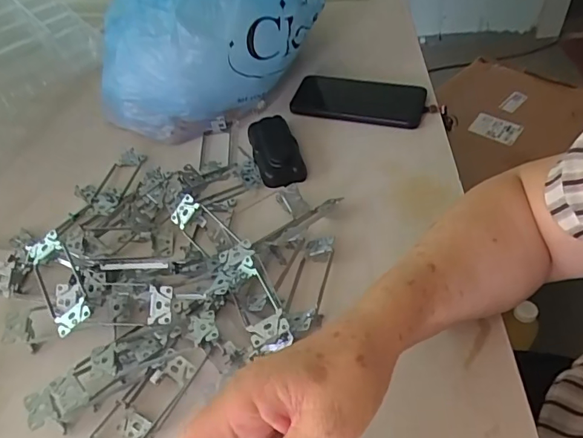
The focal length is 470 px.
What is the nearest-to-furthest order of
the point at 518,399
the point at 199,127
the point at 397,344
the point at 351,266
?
the point at 397,344, the point at 518,399, the point at 351,266, the point at 199,127

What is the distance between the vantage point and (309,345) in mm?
269

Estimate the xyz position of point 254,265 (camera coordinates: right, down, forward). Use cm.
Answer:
(-3.3, 4.2, 42.3)

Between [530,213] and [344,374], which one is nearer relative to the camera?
[344,374]

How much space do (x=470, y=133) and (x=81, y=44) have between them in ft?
2.73

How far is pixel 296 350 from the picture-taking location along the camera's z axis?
0.27 meters

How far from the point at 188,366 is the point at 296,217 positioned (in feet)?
0.60

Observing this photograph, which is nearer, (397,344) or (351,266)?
(397,344)

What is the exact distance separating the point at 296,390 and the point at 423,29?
5.882 feet

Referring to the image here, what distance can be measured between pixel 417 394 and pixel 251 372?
16.0cm

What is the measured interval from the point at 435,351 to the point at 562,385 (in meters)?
0.15

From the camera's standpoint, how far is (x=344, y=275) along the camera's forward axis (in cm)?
44.5

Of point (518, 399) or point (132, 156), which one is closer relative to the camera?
point (518, 399)

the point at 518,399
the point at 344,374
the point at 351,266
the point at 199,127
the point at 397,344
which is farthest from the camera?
the point at 199,127

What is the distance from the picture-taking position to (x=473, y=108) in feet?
3.77

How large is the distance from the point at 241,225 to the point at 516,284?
266 mm

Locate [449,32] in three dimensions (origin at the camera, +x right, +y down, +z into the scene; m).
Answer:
(0.661, -0.780, 1.960)

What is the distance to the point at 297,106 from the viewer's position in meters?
0.61

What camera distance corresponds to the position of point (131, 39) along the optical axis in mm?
541

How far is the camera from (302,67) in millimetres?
625

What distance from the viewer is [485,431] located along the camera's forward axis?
1.126ft

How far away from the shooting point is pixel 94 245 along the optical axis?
1.573 feet

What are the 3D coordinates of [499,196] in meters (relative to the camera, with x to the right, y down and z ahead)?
(0.171, -0.018, 0.383)
